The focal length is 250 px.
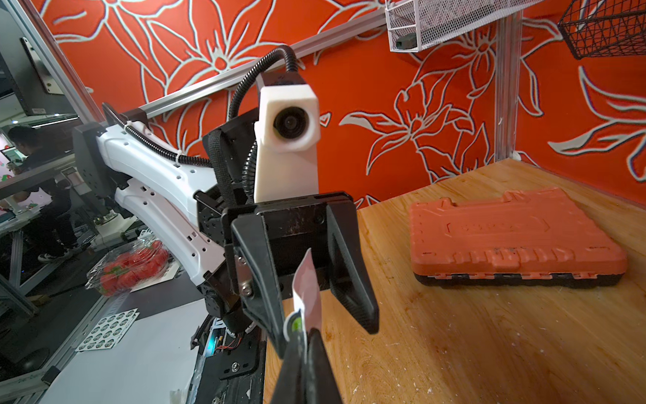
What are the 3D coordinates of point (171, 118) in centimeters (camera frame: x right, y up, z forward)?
(-39.5, 20.4, 61.9)

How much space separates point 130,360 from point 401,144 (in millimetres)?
835

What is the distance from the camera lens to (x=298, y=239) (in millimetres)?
191

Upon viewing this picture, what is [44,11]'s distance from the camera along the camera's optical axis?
0.49 meters

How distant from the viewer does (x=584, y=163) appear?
58.9 cm

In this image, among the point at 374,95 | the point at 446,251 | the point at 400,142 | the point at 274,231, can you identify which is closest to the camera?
the point at 274,231

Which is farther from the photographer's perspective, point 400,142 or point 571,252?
point 400,142

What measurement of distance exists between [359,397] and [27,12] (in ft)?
3.06

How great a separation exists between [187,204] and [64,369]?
1.851 feet

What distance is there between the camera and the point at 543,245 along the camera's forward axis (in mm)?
402

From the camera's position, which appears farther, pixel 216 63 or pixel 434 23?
pixel 216 63

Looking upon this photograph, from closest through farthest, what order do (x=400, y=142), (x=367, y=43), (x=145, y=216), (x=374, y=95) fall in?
(x=145, y=216), (x=367, y=43), (x=374, y=95), (x=400, y=142)

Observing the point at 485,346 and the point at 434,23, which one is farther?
the point at 434,23

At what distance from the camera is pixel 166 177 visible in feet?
1.13

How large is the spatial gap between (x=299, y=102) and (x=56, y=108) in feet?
2.60

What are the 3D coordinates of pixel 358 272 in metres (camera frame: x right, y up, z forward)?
(0.021, -0.041, 0.157)

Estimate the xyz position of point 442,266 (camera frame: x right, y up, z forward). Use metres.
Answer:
(0.199, -0.101, 0.433)

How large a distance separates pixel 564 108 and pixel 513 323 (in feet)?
1.64

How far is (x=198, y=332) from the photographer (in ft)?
1.67

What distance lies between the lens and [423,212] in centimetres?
55.0

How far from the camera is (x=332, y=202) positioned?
0.20 m

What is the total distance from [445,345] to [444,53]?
637 mm

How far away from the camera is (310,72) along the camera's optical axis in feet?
2.08
